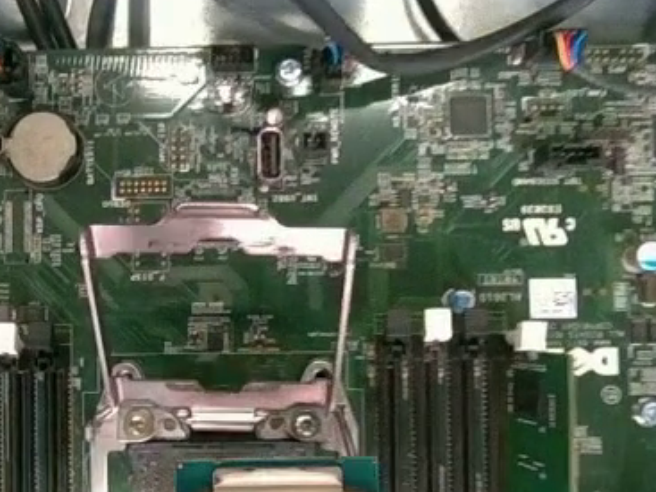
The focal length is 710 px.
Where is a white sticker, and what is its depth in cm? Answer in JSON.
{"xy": [553, 297], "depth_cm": 20.1}
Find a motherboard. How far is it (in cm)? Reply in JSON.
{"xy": [549, 229], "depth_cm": 20.1}
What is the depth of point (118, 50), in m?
0.207
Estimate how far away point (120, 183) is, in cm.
20.5
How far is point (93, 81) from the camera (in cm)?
20.7
